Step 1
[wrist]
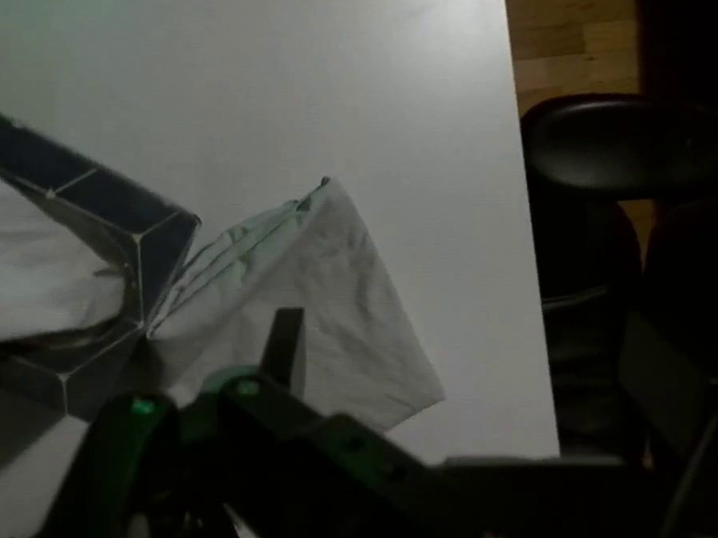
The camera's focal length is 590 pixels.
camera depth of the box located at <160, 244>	29.0 cm
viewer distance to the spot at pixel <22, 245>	26.6 cm
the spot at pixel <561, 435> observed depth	87.2 cm
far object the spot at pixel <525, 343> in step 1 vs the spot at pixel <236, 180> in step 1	the spot at pixel <525, 343> in step 1
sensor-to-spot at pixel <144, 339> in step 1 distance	39.7 cm
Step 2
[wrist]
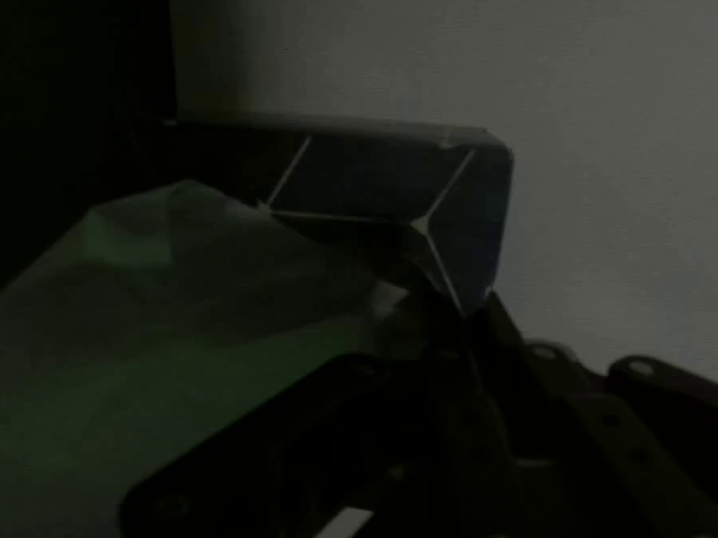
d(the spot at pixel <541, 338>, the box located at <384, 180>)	23.7 cm
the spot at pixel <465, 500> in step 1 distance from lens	7.7 cm
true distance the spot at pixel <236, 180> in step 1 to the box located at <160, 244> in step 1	13.7 cm
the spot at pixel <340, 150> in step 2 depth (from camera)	14.7 cm
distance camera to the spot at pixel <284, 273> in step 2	15.0 cm
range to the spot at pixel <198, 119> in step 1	40.7 cm
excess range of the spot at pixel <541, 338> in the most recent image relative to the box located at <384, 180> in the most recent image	20.5 cm
